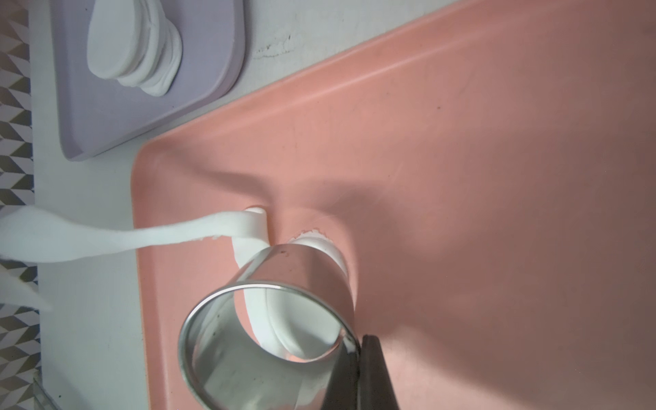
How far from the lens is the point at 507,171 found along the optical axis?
0.306ft

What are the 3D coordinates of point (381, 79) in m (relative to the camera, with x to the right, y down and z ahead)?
(0.020, -0.061, 0.113)

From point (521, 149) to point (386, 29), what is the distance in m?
0.079

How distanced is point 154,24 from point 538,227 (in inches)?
9.89

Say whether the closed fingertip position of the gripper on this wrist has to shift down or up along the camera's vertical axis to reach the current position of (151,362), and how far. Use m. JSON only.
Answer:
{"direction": "down", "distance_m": 0.073}

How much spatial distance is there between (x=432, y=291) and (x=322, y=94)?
11.0 centimetres

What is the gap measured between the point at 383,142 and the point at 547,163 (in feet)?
0.213

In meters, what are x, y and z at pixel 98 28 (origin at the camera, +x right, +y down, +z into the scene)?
(-0.171, -0.121, 0.163)

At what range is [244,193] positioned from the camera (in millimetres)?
152

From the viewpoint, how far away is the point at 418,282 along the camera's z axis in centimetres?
11.0

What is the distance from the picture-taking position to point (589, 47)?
82mm

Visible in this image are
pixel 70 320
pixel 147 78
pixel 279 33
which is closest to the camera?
pixel 279 33

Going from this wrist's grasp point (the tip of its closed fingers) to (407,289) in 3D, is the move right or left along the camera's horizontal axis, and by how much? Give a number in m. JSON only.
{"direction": "right", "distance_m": 0.028}

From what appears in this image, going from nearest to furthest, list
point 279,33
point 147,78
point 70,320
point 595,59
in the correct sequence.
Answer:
1. point 595,59
2. point 279,33
3. point 147,78
4. point 70,320

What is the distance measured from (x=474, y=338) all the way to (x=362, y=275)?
0.182ft

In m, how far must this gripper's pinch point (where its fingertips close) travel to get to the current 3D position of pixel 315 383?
0.033

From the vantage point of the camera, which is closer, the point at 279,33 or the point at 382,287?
the point at 382,287

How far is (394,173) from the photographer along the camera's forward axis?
0.364 ft

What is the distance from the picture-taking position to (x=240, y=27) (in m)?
0.146

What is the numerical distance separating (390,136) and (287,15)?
0.316 feet

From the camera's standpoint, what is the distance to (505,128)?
0.093 metres

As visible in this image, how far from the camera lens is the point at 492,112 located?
0.094 m

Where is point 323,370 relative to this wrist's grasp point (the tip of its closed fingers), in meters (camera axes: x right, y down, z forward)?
(-0.013, 0.022, 0.018)

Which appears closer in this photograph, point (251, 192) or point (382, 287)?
point (382, 287)

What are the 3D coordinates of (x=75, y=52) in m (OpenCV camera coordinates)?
(-0.297, -0.167, 0.258)

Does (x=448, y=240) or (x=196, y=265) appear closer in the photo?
(x=448, y=240)

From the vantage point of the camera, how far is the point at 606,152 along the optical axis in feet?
0.265
